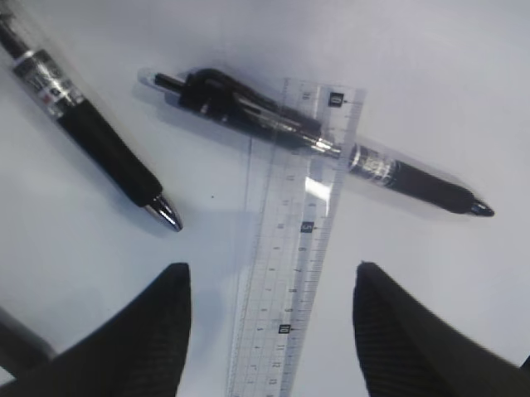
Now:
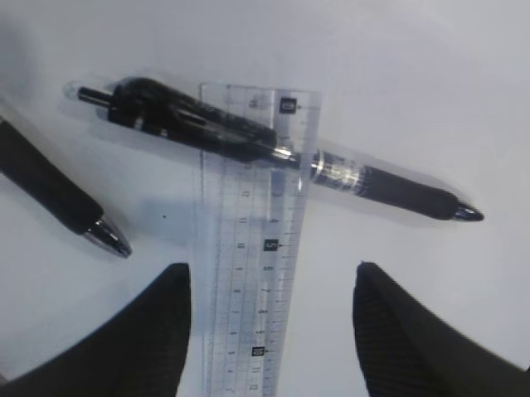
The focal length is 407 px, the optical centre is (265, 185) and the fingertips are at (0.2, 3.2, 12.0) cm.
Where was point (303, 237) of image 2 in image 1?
[336, 222]
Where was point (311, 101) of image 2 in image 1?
[356, 97]
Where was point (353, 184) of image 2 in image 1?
[384, 175]
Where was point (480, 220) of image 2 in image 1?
[491, 216]
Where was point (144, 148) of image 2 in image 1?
[203, 133]
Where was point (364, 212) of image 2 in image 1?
[391, 203]
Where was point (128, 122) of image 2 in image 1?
[196, 107]
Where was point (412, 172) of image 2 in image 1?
[435, 169]
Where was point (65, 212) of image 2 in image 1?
[131, 185]
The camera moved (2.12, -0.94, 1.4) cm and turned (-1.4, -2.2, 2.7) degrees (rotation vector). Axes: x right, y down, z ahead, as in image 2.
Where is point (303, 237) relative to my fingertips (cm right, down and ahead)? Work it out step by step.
In image 1: (336, 222)
Lens distortion: small
With the camera's turn undone = (336, 222) rotated by (1.4, 2.2, -2.7) degrees = (354, 208)
Disparity in x = 354 - 303 = 51 px
Pixels from centre = 354 - 265 = 89 px
Depth = (focal length * move right - pixels from centre * move ahead) / disparity = (407 * 2.12 - 89 * 1.4) / 51 = (862.84 - 124.6) / 51 = 738.24 / 51 = 14.5 cm
Right of the camera = (x - centre x) * depth / focal length = (303 - 265) * 14.5 / 407 = 1.4 cm
Down from the camera = (y - centre y) * depth / focal length = (237 - 185) * 14.5 / 407 = 1.9 cm
Offset = (right, down, depth) - fingertips = (1.4, 1.9, 14.5) - (0.2, 3.2, 12.0) = (1.2, -1.3, 2.5) cm
Between the fingers? no
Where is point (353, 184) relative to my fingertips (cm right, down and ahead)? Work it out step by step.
In image 1: (384, 175)
Lens distortion: small
With the camera's turn undone = (384, 175) rotated by (1.4, 2.2, -2.7) degrees = (400, 159)
Disparity in x = 400 - 353 = 47 px
Pixels from centre = 400 - 265 = 135 px
Depth = (focal length * move right - pixels from centre * move ahead) / disparity = (407 * 2.12 - 135 * 1.4) / 47 = (862.84 - 189) / 47 = 673.84 / 47 = 14.3 cm
Right of the camera = (x - centre x) * depth / focal length = (353 - 265) * 14.3 / 407 = 3.1 cm
Down from the camera = (y - centre y) * depth / focal length = (184 - 185) * 14.3 / 407 = 0.0 cm
Offset = (right, down, depth) - fingertips = (3.1, 0.0, 14.3) - (0.2, 3.2, 12.0) = (2.9, -3.2, 2.3) cm
Between the fingers? no
